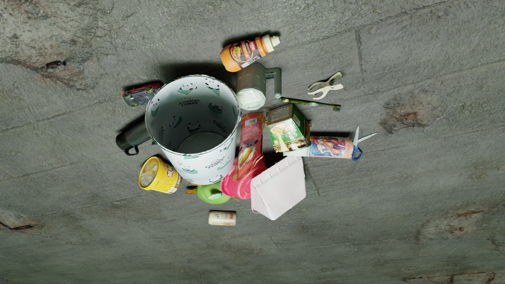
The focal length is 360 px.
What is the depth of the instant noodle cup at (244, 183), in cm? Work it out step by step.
Edges: (263, 154), (238, 198)
Real span ≈ 17.0 cm
Span in pixels = √((263 - 238)² + (198 - 154)²) = 51 px
Distance = focal length · real span / span in pixels = 360 · 17.0 / 51 = 120.0 cm
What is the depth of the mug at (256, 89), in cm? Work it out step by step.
Edges: (256, 62), (256, 110)
Real span ≈ 12.6 cm
Span in pixels = 110 - 62 = 48 px
Distance = focal length · real span / span in pixels = 360 · 12.6 / 48 = 94.5 cm
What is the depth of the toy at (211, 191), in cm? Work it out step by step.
Edges: (186, 187), (231, 198)
Real span ≈ 17.0 cm
Span in pixels = √((231 - 186)² + (198 - 187)²) = 46 px
Distance = focal length · real span / span in pixels = 360 · 17.0 / 46 = 133.0 cm
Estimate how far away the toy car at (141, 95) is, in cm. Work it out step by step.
Edges: (123, 99), (161, 86)
Real span ≈ 11.5 cm
Span in pixels = √((161 - 123)² + (99 - 86)²) = 40 px
Distance = focal length · real span / span in pixels = 360 · 11.5 / 40 = 103.5 cm
